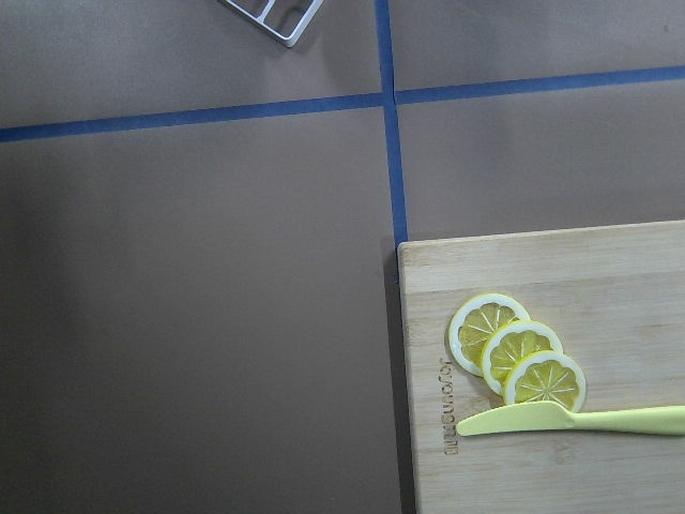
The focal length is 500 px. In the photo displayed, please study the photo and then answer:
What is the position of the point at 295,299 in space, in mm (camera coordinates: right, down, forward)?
(-35, 29, 373)

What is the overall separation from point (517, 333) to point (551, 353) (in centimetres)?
2.8

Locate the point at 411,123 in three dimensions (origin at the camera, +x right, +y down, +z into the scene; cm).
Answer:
(5.1, -10.1, 36.9)

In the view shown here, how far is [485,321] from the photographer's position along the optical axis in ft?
1.16

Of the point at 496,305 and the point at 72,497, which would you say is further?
the point at 72,497

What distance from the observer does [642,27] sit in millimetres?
364

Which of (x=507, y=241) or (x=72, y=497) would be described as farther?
(x=72, y=497)

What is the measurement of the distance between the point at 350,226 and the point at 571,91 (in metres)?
0.19

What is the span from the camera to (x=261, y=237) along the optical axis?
1.221 ft

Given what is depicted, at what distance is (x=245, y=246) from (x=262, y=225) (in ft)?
0.07

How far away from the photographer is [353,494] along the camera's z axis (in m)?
0.38

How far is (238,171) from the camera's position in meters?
0.37

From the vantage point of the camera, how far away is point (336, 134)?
0.37m

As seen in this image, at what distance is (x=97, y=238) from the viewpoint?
37.4 cm

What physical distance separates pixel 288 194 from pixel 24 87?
0.704ft

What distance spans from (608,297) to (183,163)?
32.4 cm

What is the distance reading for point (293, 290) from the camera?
0.37m

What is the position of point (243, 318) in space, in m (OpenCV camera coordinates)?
(-0.075, 0.044, 0.374)

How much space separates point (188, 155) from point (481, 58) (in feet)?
0.75

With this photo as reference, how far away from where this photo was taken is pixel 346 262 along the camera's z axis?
37.2 cm
